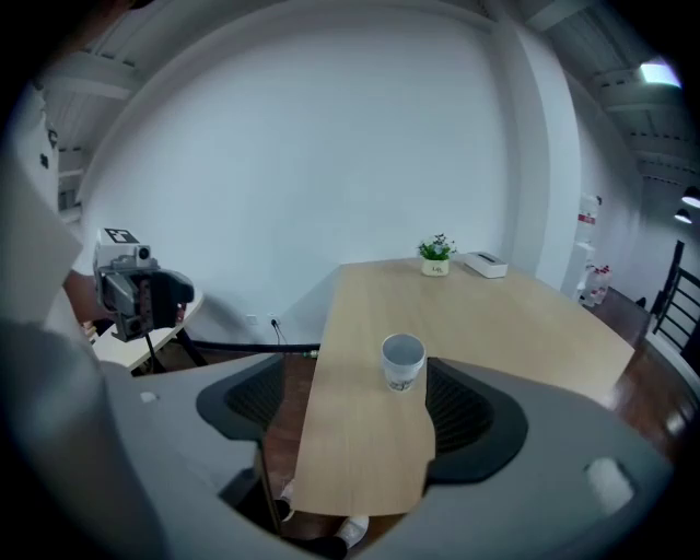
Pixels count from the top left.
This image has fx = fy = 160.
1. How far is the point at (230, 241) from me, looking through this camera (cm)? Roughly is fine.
96 cm
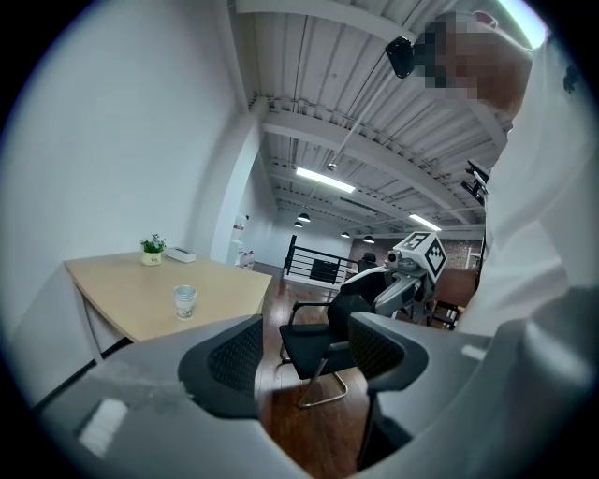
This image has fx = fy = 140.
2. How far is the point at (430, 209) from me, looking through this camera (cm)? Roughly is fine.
300 cm
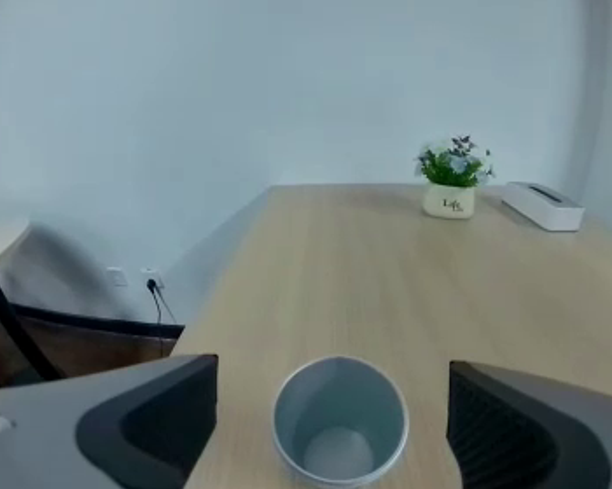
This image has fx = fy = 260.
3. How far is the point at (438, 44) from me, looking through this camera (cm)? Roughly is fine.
60 cm
